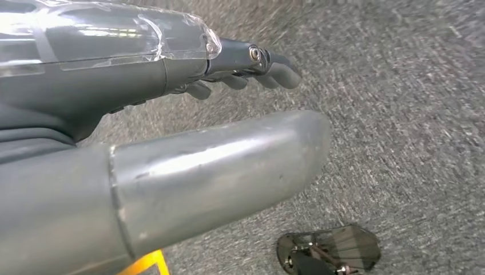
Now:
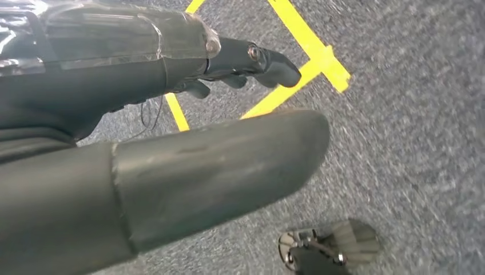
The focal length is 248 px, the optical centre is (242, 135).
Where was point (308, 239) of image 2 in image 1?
[309, 244]
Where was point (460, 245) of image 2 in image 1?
[459, 256]
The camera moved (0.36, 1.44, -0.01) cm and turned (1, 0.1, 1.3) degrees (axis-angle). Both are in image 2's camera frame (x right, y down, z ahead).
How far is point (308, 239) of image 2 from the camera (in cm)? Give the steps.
In image 1: (309, 244)
Lens distortion: small
Corrected for the turn = (309, 244) rotated by (-1, -0.1, -1.3) degrees = (312, 248)
Parallax in y = 248 - 239 = 9 px, too small to triangulate
Depth ≈ 41.3 cm
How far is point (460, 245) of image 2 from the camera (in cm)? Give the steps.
In image 1: (459, 256)
Lens distortion: small
Corrected for the turn = (459, 256) rotated by (-1, -0.1, -1.3) degrees = (463, 256)
Parallax in y = 256 - 245 = 11 px
Pixels from centre = 256 - 135 = 121 px
Depth = (focal length * move down - pixels from centre * move ahead) / parallax = (248 * 1.44 - 121 * (-0.01)) / 11 = (357.12 - (-1.21)) / 11 = 358.33 / 11 = 32.6 cm
